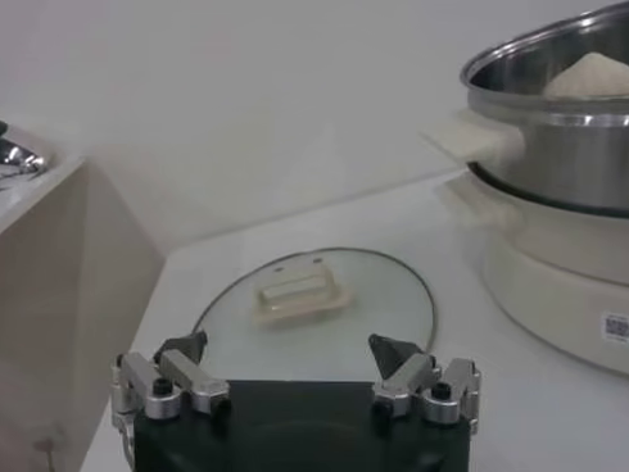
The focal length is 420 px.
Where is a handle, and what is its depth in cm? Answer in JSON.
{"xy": [473, 137], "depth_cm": 29.9}
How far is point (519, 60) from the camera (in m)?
0.395
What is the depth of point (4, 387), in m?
0.938
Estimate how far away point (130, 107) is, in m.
0.640
